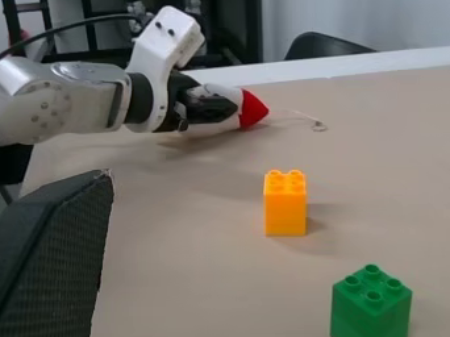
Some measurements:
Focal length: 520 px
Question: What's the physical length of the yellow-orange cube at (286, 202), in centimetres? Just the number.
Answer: 4.5

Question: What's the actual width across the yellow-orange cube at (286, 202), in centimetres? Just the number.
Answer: 2.9

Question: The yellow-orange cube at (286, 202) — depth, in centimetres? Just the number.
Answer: 36.6

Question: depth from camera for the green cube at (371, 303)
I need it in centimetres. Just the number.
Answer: 25.9

